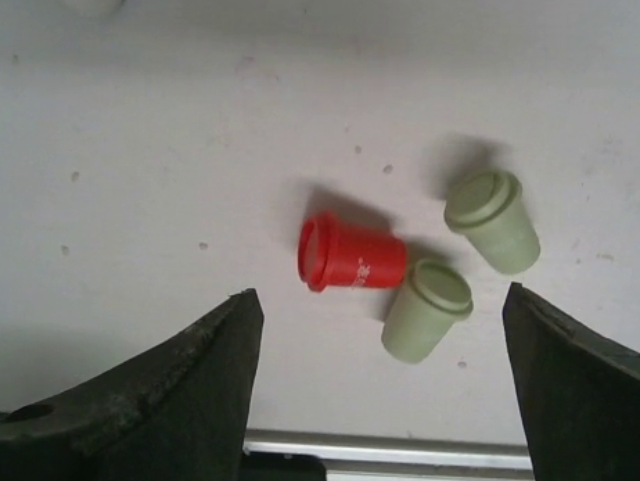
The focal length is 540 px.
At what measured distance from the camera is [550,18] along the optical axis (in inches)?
8.79

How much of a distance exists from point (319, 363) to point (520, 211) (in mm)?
129

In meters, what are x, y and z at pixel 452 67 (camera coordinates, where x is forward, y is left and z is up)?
(0.231, -0.058, 0.076)

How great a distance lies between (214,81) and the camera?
0.233 m

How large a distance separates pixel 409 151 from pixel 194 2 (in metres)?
0.112

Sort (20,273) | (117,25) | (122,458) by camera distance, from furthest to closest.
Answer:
(20,273)
(117,25)
(122,458)

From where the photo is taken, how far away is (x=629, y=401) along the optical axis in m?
0.079

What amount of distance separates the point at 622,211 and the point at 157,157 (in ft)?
0.728

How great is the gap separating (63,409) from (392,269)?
0.581 ft

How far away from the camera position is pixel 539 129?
0.241m

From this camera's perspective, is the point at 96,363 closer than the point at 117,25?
No

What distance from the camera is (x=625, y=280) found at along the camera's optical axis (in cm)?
26.9

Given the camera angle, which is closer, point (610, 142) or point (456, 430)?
point (610, 142)

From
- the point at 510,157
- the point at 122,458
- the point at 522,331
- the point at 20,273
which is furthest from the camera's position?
the point at 20,273

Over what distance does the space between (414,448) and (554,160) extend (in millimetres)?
174

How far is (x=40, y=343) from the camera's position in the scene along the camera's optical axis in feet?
0.920

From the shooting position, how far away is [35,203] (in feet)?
0.830

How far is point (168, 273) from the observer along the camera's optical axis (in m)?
0.266

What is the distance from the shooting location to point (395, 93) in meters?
0.235

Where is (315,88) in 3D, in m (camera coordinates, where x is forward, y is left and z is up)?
(0.234, 0.002, 0.067)

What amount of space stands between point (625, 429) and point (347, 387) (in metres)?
0.219

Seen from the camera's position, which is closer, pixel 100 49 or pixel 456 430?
pixel 100 49

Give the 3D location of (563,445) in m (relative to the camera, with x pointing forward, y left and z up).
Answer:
(0.101, -0.046, -0.038)
